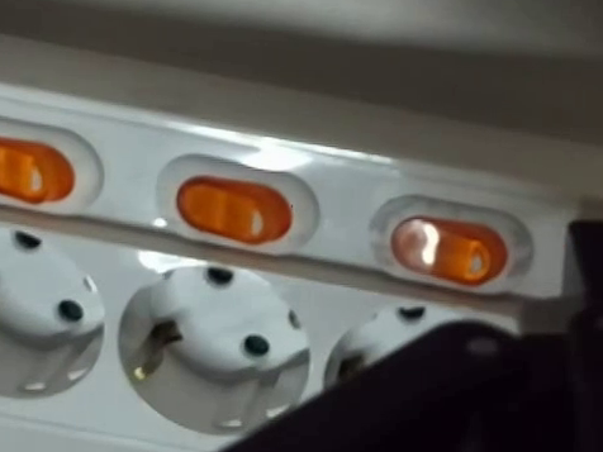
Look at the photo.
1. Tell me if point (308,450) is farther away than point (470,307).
no
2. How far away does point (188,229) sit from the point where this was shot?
0.187 metres
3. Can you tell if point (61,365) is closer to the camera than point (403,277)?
no
